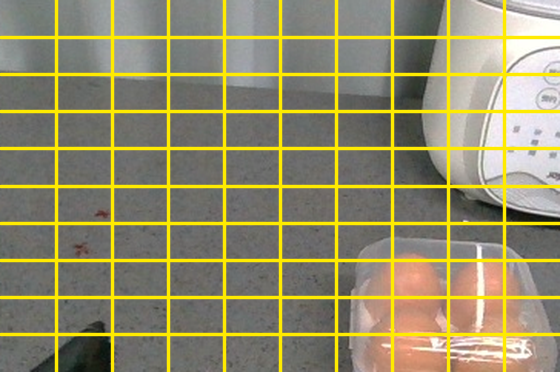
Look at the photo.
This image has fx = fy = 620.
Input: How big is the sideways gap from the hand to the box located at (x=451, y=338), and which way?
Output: Right by 6.5 cm.
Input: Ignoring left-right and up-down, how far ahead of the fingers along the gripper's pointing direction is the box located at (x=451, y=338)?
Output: Approx. 14.4 cm.
